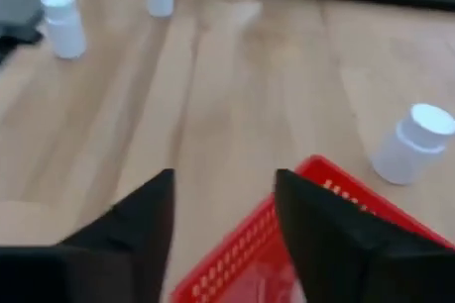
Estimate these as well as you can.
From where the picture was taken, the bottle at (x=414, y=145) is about 27 cm away.
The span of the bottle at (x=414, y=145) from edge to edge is 4 cm.
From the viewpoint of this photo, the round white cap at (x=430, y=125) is 26 cm away.
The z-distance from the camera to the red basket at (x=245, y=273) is 23 cm.
